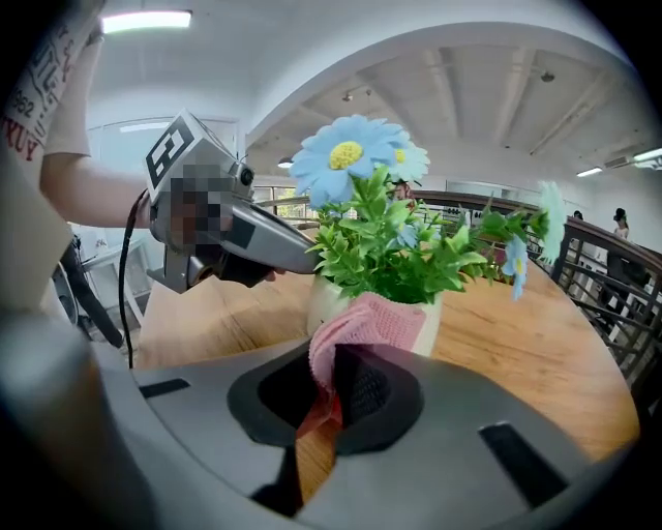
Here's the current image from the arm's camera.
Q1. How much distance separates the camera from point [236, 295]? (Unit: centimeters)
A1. around 24 centimeters

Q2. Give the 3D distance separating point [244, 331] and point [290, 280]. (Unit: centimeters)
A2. around 14 centimeters

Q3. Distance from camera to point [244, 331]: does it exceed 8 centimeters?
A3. yes

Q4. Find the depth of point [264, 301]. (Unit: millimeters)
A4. around 225 millimeters

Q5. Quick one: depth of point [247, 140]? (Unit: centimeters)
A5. around 203 centimeters

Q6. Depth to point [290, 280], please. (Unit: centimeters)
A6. around 29 centimeters

